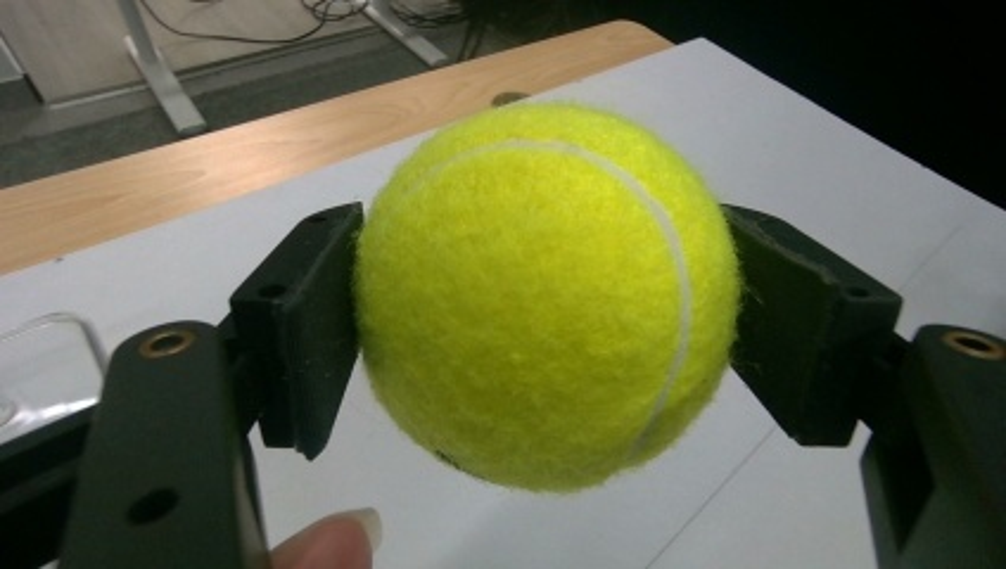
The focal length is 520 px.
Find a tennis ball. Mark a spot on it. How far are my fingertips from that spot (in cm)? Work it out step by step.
Where the fingertips would meet: at (525, 262), depth ~ 10.8 cm
Tennis ball: at (546, 285), depth ~ 7.4 cm
Forward = object depth - fingertip depth = 7.4 - 10.8 = -3.4 cm
Right of the fingertips ~ 0.2 cm
Down from the fingertips ~ 0.5 cm
Straight-line distance = sqrt(forward**2 + right**2 + down**2) = sqrt((-3.4)**2 + 0.2**2 + 0.5**2) = 3.4 cm
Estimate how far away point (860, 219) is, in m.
0.40
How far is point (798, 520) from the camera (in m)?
0.24
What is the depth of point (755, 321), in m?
0.09
